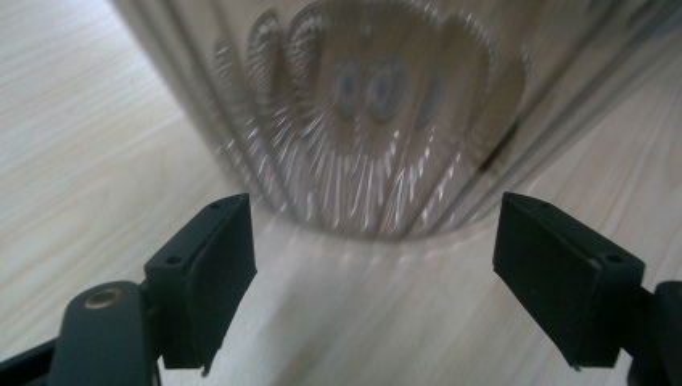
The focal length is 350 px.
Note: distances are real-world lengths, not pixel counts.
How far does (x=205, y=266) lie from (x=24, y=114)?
171 millimetres

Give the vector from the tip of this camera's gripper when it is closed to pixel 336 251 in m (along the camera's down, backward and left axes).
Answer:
(0.017, -0.026, 0.012)

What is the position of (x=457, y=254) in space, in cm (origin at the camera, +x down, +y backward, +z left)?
(2.5, -13.9, -4.7)

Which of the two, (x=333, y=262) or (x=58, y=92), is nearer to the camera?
(x=333, y=262)

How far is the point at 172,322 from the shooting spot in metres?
0.065

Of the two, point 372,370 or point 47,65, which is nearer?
point 372,370

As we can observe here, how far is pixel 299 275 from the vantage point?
0.440 feet

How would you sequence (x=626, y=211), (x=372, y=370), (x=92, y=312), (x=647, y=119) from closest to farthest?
(x=92, y=312) → (x=372, y=370) → (x=626, y=211) → (x=647, y=119)

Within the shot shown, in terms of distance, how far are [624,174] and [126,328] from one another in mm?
196

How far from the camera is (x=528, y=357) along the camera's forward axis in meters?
0.121

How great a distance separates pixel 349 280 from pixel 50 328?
0.108 metres

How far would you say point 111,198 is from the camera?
0.488 ft

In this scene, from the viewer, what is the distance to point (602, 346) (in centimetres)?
6.7

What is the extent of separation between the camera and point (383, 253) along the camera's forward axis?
139mm

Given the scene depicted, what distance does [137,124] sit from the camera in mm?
168

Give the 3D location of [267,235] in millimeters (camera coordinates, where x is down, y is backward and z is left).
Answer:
(18, -142, 29)

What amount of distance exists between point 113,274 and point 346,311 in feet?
0.297

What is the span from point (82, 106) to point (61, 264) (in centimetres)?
8.4

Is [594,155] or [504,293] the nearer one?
[504,293]

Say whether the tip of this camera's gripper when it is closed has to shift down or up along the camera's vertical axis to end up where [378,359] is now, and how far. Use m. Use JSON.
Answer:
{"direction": "down", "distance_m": 0.051}

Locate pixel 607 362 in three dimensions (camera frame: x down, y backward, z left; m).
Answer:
(0.034, -0.068, -0.053)

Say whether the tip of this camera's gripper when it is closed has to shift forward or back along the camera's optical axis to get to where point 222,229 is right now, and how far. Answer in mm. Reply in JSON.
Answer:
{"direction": "back", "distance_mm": 34}

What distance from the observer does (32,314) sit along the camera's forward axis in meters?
0.126

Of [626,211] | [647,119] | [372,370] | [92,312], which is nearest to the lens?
[92,312]

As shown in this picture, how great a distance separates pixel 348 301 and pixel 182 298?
7.6 centimetres

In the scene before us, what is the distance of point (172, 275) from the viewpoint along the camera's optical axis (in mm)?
64

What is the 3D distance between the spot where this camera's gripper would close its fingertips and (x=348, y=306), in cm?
4.0
